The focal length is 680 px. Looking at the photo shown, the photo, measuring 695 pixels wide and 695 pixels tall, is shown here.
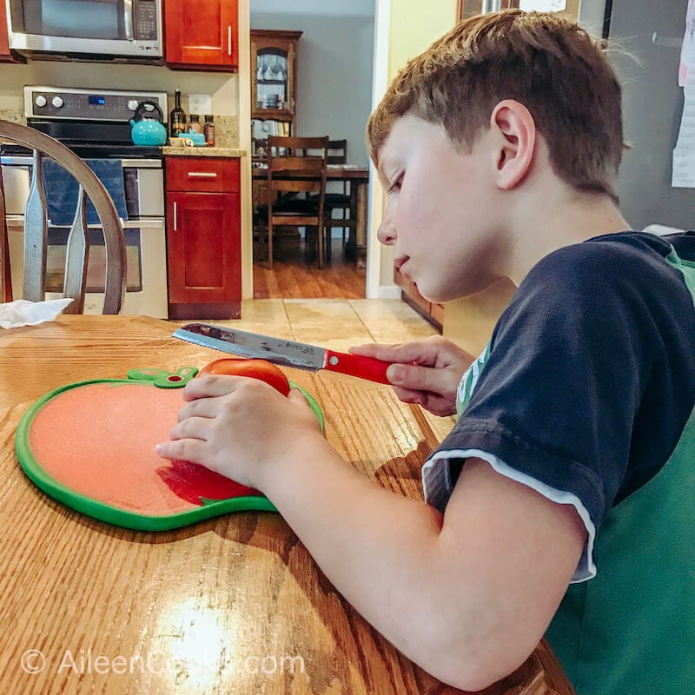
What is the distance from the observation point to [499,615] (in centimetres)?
38

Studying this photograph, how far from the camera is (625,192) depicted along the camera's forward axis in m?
1.85

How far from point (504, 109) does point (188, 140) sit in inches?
142

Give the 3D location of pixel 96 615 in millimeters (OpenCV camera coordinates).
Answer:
(-147, 157, 399)

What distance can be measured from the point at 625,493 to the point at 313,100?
316 inches

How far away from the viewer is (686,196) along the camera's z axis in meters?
1.78

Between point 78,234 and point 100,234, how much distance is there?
2.38 meters

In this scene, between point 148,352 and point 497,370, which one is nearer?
point 497,370

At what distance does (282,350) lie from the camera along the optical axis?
72 centimetres

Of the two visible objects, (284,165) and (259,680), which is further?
(284,165)

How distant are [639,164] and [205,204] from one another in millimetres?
2523

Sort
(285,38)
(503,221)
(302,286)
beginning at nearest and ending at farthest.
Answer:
1. (503,221)
2. (302,286)
3. (285,38)

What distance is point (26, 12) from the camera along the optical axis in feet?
11.9

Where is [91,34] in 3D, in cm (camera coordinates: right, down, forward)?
(-140, -172, 374)

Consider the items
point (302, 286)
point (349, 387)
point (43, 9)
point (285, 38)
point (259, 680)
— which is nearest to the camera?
point (259, 680)

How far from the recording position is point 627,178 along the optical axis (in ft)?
6.03

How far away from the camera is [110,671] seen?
356 millimetres

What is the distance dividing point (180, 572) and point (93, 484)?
13 centimetres

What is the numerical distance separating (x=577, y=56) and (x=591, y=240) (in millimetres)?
222

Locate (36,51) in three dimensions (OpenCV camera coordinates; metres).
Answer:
(-1.70, -1.62, 3.74)

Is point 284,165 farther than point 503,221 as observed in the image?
Yes

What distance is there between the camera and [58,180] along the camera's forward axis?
11.1 feet

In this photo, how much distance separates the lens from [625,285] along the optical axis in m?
0.46
